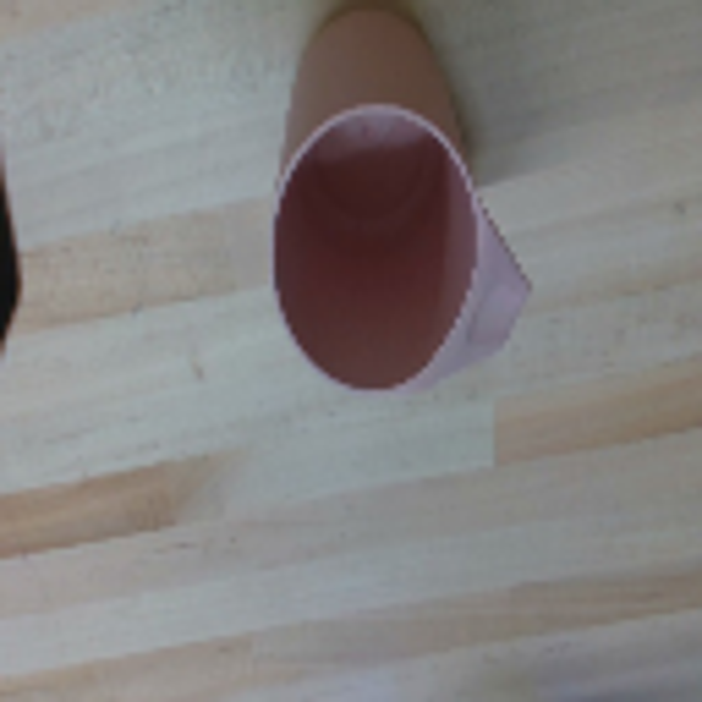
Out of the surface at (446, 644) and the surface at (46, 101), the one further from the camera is the surface at (446, 644).
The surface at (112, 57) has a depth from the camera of 313 mm.
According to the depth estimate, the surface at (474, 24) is 310 mm from the camera.
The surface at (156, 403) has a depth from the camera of 383 mm.
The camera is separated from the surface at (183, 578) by 431 mm.
